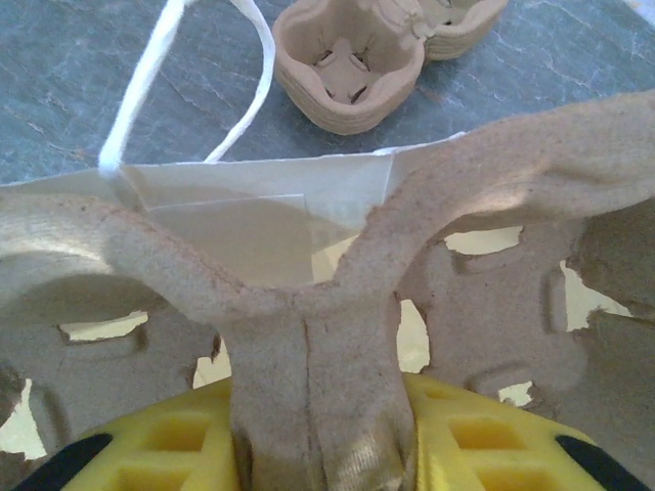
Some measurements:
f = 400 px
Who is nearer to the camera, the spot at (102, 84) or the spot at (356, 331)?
the spot at (356, 331)
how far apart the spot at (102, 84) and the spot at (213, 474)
approx. 38.0 centimeters
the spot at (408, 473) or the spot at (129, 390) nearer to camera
the spot at (408, 473)
